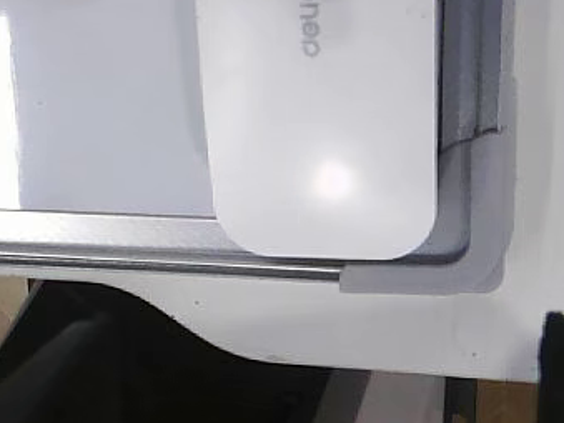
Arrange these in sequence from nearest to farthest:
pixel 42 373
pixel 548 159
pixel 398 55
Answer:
1. pixel 42 373
2. pixel 398 55
3. pixel 548 159

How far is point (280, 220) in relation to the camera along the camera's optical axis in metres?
0.222

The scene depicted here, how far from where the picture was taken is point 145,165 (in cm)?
25.9

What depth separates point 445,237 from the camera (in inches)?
9.18

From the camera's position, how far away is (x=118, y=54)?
0.830 feet

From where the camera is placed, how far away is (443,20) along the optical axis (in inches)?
8.65

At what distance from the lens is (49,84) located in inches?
10.27

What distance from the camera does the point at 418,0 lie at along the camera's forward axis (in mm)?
196

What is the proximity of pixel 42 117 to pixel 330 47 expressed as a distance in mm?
107

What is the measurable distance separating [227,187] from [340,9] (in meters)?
0.057

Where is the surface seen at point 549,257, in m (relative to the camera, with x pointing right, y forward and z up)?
(0.082, 0.246, -0.014)

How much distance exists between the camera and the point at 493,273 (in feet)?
0.765

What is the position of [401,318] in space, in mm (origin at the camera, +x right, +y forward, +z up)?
(39, 262, -35)

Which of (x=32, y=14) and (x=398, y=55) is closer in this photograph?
(x=398, y=55)

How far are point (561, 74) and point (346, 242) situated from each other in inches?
3.17

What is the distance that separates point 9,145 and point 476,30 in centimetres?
15.1

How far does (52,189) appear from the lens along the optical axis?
26.9 cm

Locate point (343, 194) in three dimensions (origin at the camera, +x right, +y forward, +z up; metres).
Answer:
(0.016, 0.215, 0.005)

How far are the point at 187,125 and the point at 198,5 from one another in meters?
0.051

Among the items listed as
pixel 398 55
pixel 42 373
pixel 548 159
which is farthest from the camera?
pixel 548 159

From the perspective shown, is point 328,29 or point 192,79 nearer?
point 328,29

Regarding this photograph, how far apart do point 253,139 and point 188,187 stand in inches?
1.92

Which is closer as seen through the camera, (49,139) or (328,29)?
(328,29)
